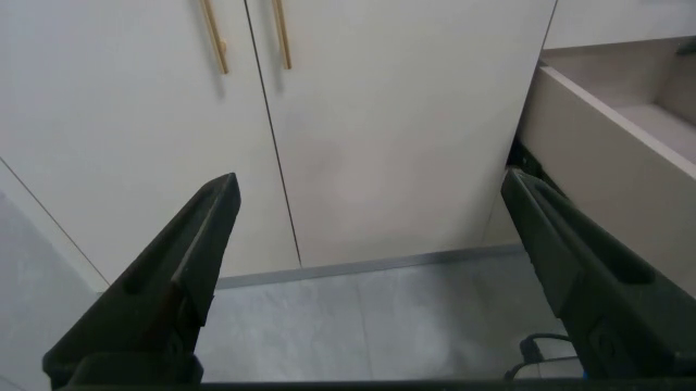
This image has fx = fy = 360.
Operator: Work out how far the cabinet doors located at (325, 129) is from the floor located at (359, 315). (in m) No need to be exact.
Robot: 0.48 metres
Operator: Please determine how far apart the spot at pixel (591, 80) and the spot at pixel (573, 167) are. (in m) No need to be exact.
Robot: 0.28 metres
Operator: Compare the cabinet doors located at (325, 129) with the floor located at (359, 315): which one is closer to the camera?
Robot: the cabinet doors
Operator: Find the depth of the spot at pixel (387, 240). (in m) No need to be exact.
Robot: 0.77 metres
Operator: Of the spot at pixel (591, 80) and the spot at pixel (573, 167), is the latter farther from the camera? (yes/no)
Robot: no
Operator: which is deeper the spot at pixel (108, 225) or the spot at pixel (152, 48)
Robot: the spot at pixel (108, 225)
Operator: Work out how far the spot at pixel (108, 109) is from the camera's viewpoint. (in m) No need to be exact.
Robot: 0.48 metres
